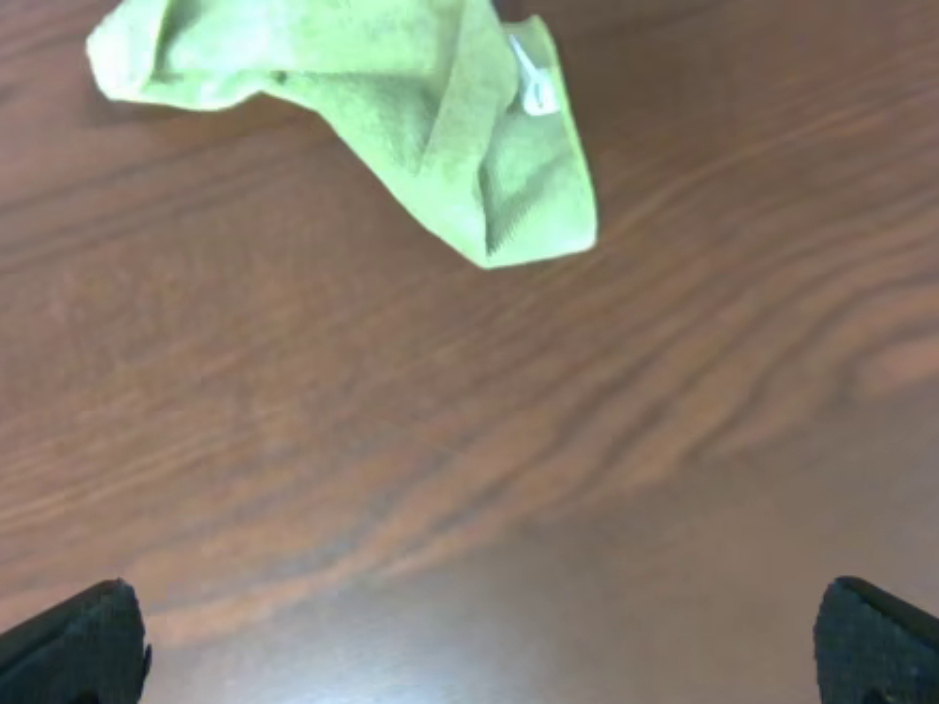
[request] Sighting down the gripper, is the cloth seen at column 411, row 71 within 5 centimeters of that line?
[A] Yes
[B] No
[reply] [B]
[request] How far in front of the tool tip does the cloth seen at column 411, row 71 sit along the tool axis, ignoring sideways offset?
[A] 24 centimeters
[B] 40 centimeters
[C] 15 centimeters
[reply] [A]
